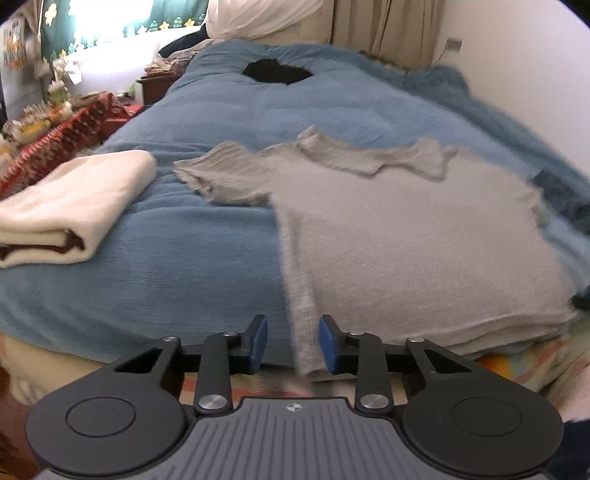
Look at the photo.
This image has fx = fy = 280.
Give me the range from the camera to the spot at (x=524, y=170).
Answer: 49.0 cm
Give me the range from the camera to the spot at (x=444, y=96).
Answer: 107.3 cm
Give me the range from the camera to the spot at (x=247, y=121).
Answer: 48.9 cm
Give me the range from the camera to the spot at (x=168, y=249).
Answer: 18.0 cm
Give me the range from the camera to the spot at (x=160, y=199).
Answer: 22.6 cm
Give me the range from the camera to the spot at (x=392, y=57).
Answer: 140.4 cm
